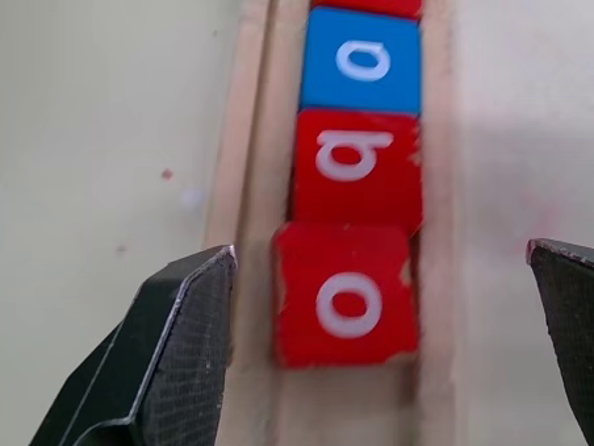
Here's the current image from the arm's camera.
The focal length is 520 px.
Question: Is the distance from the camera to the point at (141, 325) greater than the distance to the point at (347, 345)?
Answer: no

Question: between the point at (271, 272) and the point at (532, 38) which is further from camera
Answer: point at (532, 38)

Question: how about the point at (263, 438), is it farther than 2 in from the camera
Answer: yes

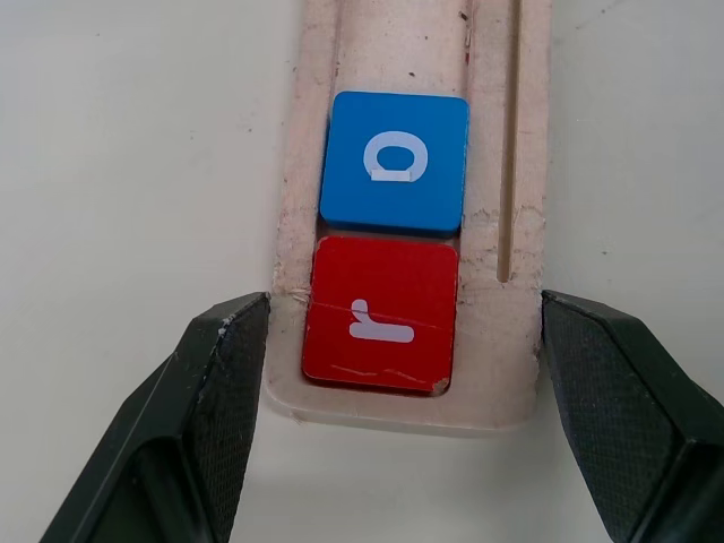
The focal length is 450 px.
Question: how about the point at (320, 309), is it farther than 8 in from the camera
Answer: no

